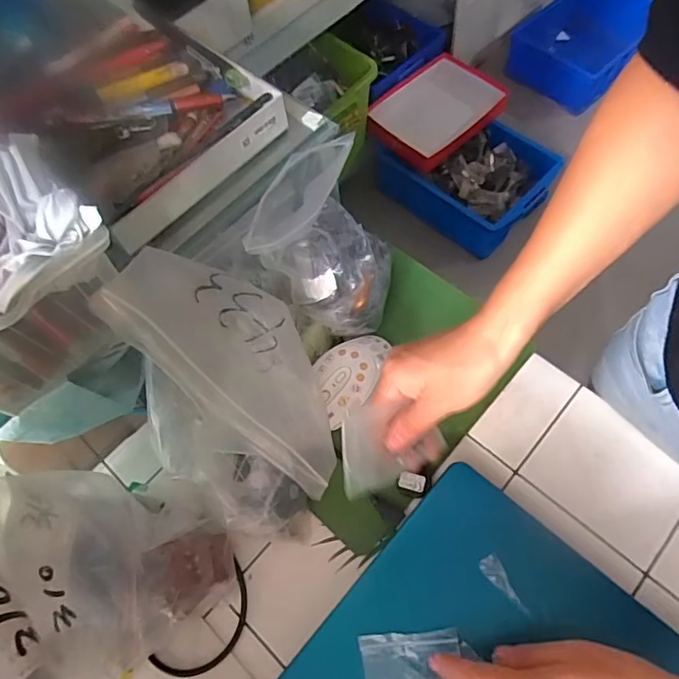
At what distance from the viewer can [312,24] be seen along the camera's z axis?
1079 millimetres

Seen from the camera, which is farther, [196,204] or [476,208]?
[476,208]

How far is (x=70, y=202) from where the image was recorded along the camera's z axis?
27.3 cm

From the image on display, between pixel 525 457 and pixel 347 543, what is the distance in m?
0.171

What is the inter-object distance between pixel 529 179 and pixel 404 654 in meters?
1.299

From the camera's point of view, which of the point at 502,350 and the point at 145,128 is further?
the point at 145,128

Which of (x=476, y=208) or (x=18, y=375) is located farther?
(x=476, y=208)

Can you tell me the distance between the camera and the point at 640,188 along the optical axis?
0.312 m

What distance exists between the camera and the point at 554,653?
0.316 meters

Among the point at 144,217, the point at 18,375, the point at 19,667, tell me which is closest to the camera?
the point at 19,667

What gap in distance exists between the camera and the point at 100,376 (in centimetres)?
43.1

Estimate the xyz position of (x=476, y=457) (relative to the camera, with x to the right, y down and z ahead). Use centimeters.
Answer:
(12.1, 10.4, 45.5)

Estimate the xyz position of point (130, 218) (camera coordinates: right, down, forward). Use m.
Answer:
(-0.149, -0.086, 0.369)

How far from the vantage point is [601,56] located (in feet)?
5.869

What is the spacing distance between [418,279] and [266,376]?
21.2cm

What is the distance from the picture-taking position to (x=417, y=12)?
1677mm

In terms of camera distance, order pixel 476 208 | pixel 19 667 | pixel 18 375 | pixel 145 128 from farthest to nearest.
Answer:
pixel 476 208 > pixel 145 128 > pixel 18 375 > pixel 19 667

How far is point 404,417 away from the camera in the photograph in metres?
0.365

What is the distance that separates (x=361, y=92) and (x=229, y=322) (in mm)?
978

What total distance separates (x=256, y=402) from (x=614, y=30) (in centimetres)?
206.0

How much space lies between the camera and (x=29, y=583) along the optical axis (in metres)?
0.285

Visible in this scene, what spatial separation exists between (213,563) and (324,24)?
111.0cm

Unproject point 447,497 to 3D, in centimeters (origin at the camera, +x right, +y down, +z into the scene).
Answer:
(9.0, 13.1, 42.9)
